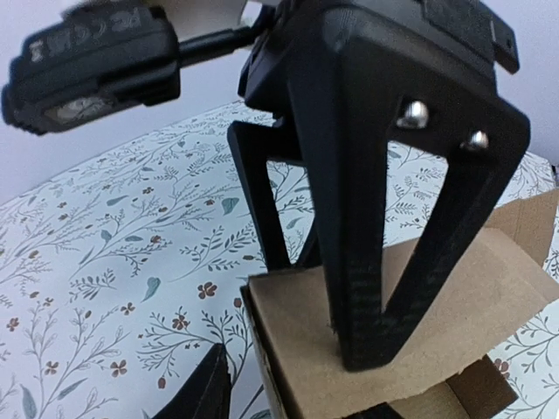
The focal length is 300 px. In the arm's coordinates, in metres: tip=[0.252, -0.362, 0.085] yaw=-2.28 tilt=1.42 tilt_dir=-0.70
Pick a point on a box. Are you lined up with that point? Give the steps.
Box: at (441, 377)
Spot straight below the gripper: (277, 358)
Gap right in the image ≈ 0.047 m
Gap up in the image ≈ -0.020 m
Image right, in the arm's axes = (cos(yaw), sin(yaw)) = (cos(-2.28), sin(-2.28)) = (-0.651, -0.759)
Image up, in the arm's axes = (-sin(yaw), cos(yaw)) = (0.759, -0.651)
Move = gap right × image right + gap up × image up = 0.047 × (-0.651, -0.759) + (-0.020) × (0.759, -0.651) = (-0.046, -0.023) m
New position = tip + move = (0.252, -0.362) + (-0.046, -0.023) = (0.206, -0.385) m
Distance to move = √((-0.046)² + (-0.023)²) = 0.051 m
Lined up (within 0.02 m)? 0.051 ≥ 0.02, so no
